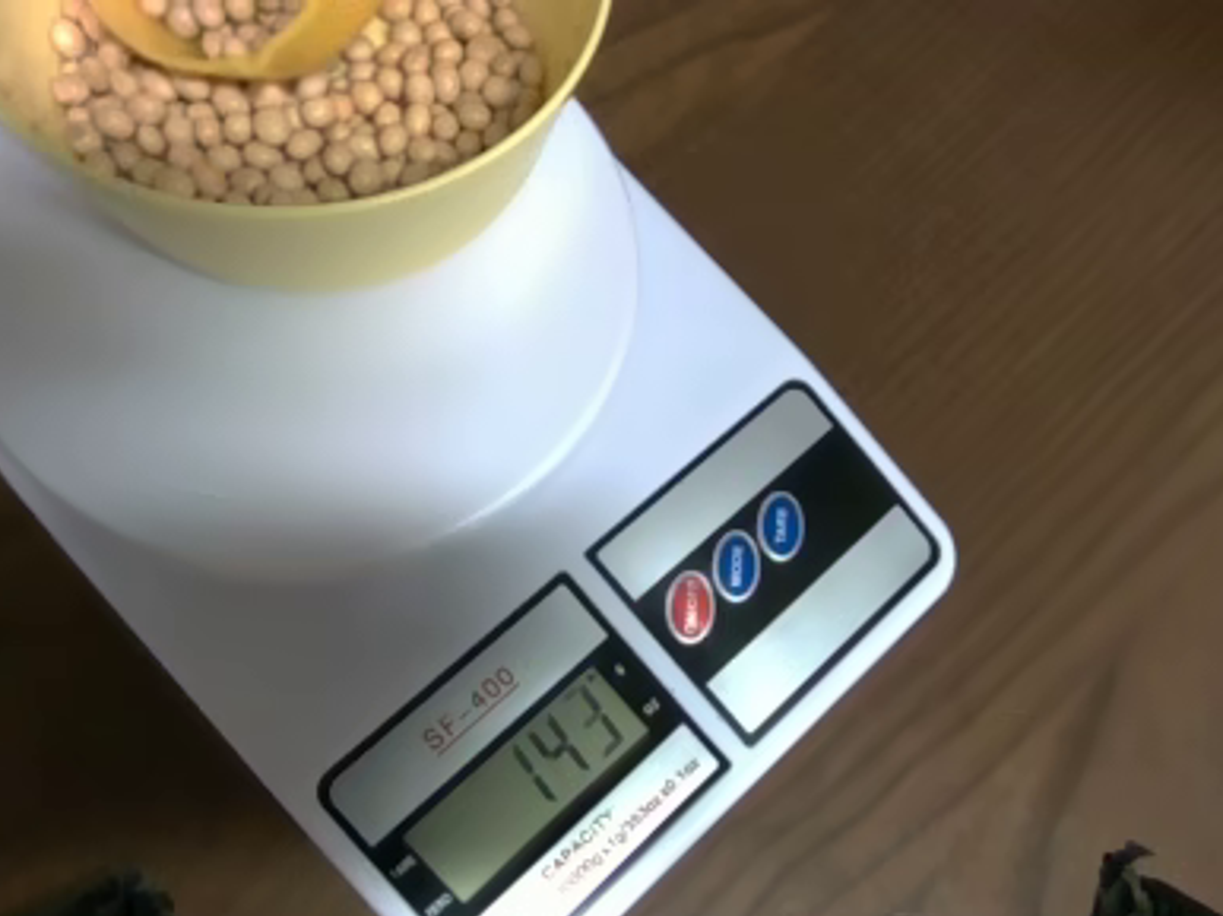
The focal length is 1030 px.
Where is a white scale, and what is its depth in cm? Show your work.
Position in the image: (514, 568)
Endpoints: (157, 653), (661, 209)
Span in pixels = √((661 − 157)² + (653 − 209)²) = 672 px
Real span ≈ 15.0 cm
Distance = focal length × real span / span in pixels = 1030 × 15.0 / 672 = 23.0 cm
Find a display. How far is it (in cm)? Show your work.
Position in the image: (578, 740)
Endpoints: (432, 870), (621, 698)
Span in pixels = √((621 − 432)² + (870 − 698)²) = 256 px
Real span ≈ 5.2 cm
Distance = focal length × real span / span in pixels = 1030 × 5.2 / 256 = 20.9 cm
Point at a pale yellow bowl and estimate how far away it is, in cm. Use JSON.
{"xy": [353, 242], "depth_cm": 17.2}
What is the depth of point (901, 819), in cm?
24.2
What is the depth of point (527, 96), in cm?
19.7
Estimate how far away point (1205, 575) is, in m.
0.274
